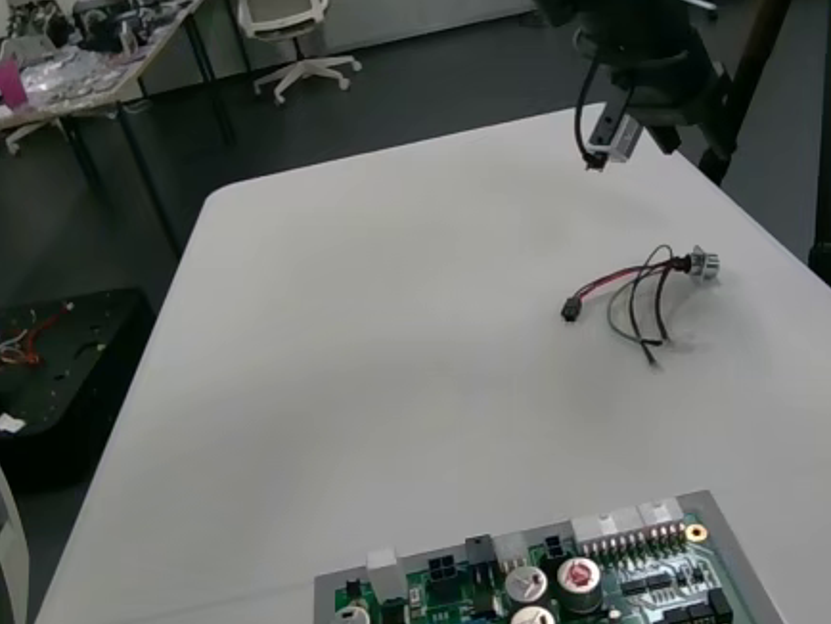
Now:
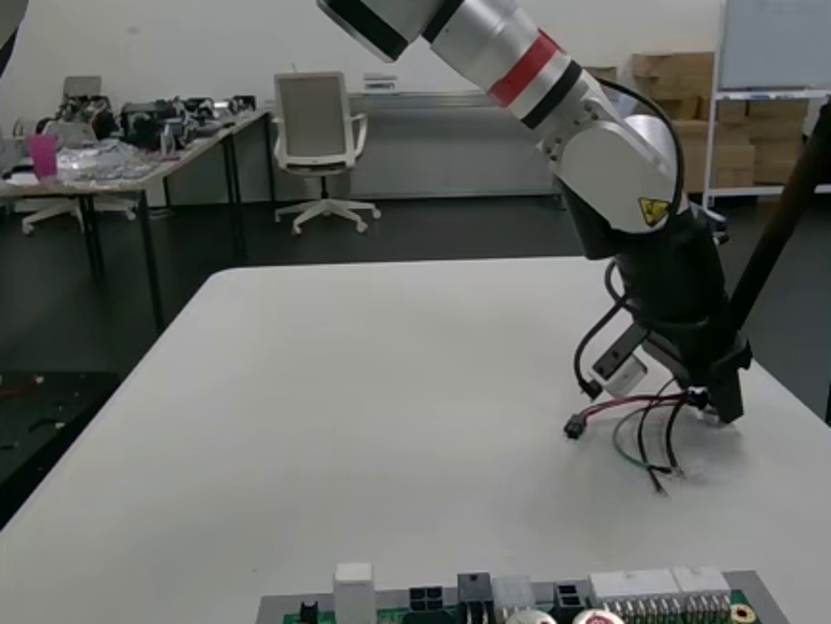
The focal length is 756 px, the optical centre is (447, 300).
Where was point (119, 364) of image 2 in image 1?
[140, 273]
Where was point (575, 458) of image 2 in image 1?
[573, 341]
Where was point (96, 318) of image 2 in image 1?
[106, 230]
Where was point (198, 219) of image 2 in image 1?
[178, 105]
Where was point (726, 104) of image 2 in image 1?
out of view
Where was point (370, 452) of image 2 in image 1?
[388, 368]
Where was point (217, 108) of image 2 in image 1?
out of view
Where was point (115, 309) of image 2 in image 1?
[122, 217]
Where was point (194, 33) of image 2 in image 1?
out of view
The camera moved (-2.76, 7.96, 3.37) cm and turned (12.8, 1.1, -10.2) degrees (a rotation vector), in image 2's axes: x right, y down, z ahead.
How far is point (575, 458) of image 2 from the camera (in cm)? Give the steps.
In image 1: (573, 341)
Lens distortion: small
Without the rotation = (573, 341) rotated by (-12.8, -1.1, 10.2) degrees = (538, 536)
Disparity in y = 536 − 458 = 78 px
Pixels from centre = 536 − 300 = 236 px
Depth = (focal length × move down − pixels from centre × move ahead) / disparity = (756 × 7.96 − 236 × 3.37) / 78 = (6017.76 − 795.32) / 78 = 5222.44 / 78 = 67.0 cm
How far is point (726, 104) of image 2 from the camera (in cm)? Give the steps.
In image 1: out of view, so can't triangulate
Depth ≈ 468.8 cm
